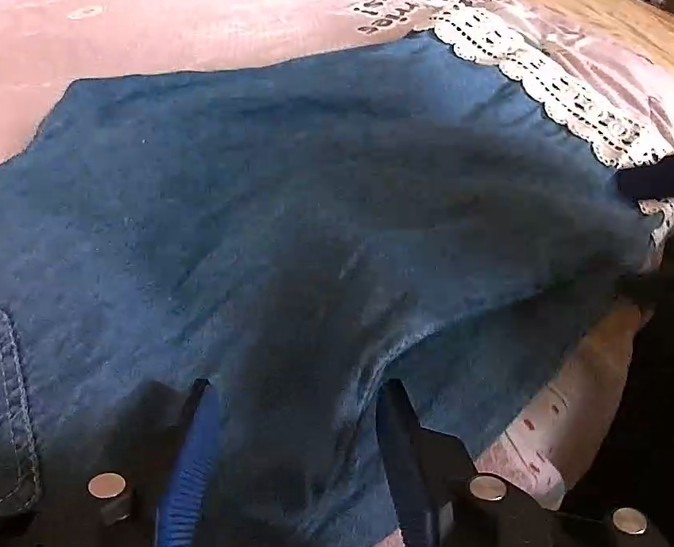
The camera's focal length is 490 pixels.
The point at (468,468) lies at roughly 3.3 inches from the camera.
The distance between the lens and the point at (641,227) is 8.2 inches.
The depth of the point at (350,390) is 5.0 inches.
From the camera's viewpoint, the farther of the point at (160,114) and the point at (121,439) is the point at (160,114).
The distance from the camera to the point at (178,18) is 13.5 inches.
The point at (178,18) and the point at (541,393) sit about 14.5 inches from each other.
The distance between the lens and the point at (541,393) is 6.5 inches.
